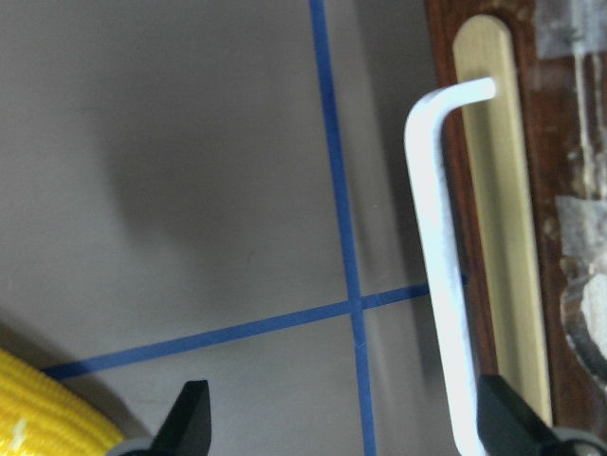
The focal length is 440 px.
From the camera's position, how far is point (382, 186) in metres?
0.31

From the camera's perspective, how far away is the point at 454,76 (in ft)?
0.62

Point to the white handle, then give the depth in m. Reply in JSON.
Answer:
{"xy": [438, 265], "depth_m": 0.171}

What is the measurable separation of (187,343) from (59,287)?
8.4cm

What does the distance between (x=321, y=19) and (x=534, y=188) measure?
0.596 feet

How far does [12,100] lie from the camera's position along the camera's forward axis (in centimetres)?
23.8

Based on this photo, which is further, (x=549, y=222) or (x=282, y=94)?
(x=282, y=94)

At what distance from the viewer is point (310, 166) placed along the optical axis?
0.29 meters

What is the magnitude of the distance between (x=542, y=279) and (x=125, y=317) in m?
0.23

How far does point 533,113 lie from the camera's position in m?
0.16

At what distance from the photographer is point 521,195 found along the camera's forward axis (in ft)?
0.56

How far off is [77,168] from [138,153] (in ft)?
0.12

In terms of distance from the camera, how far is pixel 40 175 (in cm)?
24.8

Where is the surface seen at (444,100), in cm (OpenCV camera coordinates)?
(4.9, -4.6, 15.7)

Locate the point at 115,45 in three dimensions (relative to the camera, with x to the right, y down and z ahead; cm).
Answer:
(-10.8, -10.5, 24.9)

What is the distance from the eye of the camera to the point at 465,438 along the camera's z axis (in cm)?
19.4

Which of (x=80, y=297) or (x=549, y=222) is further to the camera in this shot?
(x=80, y=297)

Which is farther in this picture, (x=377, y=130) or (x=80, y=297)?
(x=377, y=130)
